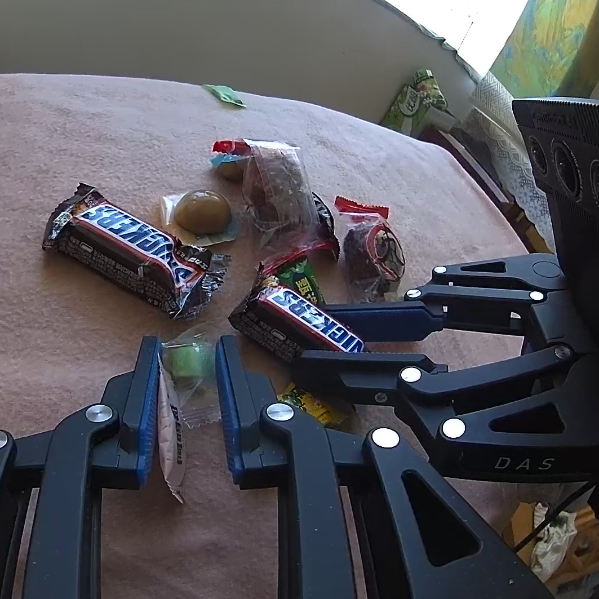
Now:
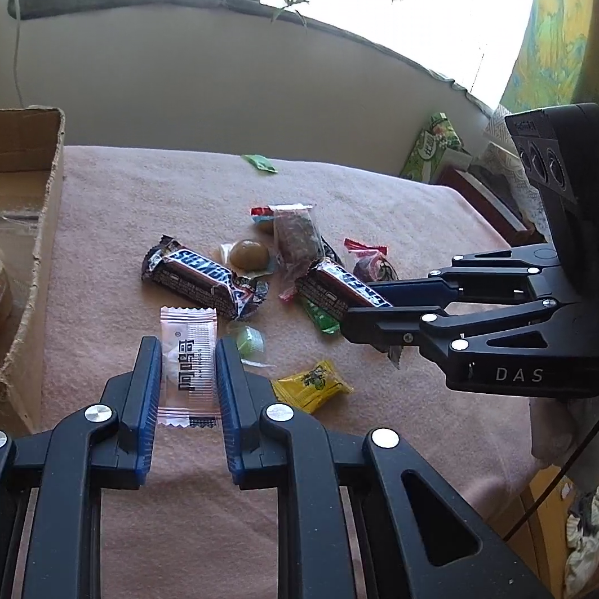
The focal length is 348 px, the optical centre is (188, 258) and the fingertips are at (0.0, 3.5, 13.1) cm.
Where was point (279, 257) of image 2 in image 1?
[250, 214]
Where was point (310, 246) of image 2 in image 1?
[300, 200]
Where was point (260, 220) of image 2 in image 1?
[222, 162]
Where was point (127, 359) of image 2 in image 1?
[12, 377]
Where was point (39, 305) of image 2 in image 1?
out of view
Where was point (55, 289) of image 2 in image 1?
out of view
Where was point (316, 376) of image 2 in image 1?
[294, 400]
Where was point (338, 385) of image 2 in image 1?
[321, 409]
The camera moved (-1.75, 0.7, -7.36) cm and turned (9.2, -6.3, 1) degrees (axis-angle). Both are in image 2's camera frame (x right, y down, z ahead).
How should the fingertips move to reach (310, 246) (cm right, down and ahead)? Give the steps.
In image 1: (300, 200)
Lens distortion: too large to triangulate
Estimated depth ≈ 23.0 cm
Right of the camera ≈ 8.4 cm
Down from the camera ≈ -0.8 cm
Offset = (right, down, depth) − fingertips = (8.4, -0.8, 23.0) − (0.0, 3.5, 13.1) = (8.4, -4.3, 9.9) cm
Between the fingers? no
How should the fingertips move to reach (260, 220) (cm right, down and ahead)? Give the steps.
In image 1: (222, 162)
Lens distortion: small
Without the rotation = (222, 162) rotated by (-9.2, 6.3, -1) degrees = (258, 218)
Shift in x = 258 − 260 = -2 px, too small to triangulate
Estimated depth ≈ 27.7 cm
Right of the camera = (x − centre x) × depth / focal length = (260 − 188) × 27.7 / 348 = 5.7 cm
Down from the camera = (y − centre y) × depth / focal length = (220 − 258) × 27.7 / 348 = -3.0 cm
Offset = (right, down, depth) − fingertips = (5.7, -3.0, 27.7) − (0.0, 3.5, 13.1) = (5.7, -6.5, 14.6) cm
Between the fingers? no
